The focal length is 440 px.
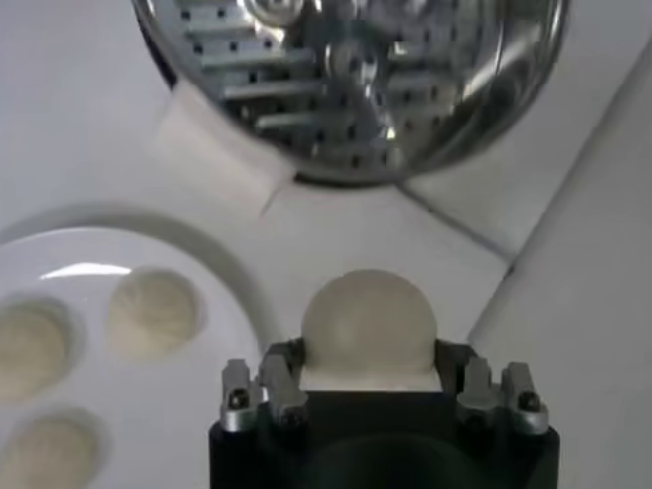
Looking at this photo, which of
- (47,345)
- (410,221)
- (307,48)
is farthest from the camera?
(410,221)

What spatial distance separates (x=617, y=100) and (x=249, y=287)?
21.63 inches

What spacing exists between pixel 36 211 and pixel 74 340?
12.4 centimetres

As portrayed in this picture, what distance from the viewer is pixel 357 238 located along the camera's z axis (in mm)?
498

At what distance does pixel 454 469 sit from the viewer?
4.96 inches

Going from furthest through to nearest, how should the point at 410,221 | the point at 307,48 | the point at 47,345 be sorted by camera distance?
1. the point at 410,221
2. the point at 47,345
3. the point at 307,48

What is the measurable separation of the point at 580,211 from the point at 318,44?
1.344 feet

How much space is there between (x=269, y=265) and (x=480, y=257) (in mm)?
259

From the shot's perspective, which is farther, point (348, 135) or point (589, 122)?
point (589, 122)

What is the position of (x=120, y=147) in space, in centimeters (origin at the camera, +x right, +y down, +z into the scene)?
(-19.8, -9.3, 43.8)

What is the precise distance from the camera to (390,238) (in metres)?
0.508

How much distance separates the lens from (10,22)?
0.414 meters

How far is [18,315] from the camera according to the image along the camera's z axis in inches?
16.26

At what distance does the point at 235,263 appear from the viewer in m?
0.466

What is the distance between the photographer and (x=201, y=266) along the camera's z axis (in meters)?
0.447

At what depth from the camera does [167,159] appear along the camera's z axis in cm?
44.8

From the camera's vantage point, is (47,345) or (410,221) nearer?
(47,345)

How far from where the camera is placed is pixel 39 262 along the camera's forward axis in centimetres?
41.2

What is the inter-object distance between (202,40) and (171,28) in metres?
0.021

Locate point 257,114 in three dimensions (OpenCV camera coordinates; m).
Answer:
(-0.050, -0.095, 0.328)

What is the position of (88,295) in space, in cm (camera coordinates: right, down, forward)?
(-22.4, 4.9, 42.8)

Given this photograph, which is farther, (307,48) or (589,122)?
(589,122)

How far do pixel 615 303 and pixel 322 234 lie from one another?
0.418 meters
